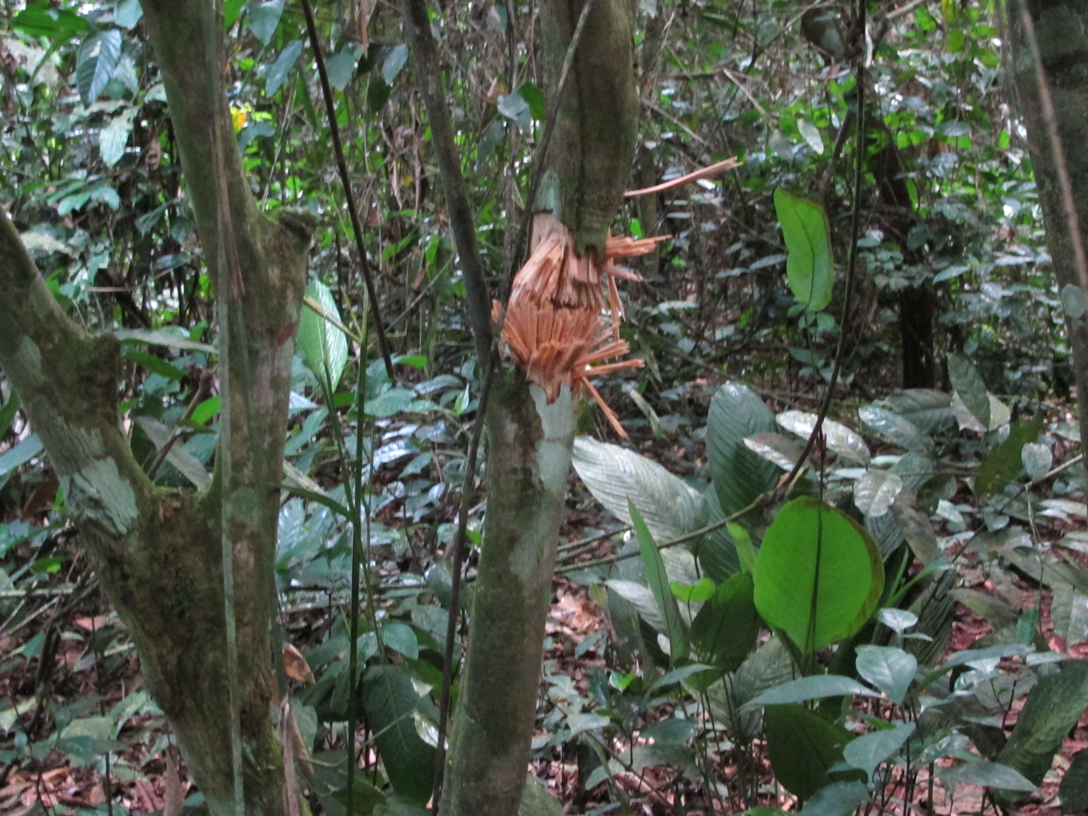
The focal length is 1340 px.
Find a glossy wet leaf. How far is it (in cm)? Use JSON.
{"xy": [817, 575], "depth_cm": 189.0}
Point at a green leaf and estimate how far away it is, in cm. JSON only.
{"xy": [660, 586], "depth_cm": 195.8}
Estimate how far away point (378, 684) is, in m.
2.011
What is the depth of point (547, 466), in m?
1.527
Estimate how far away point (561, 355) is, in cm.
150.2
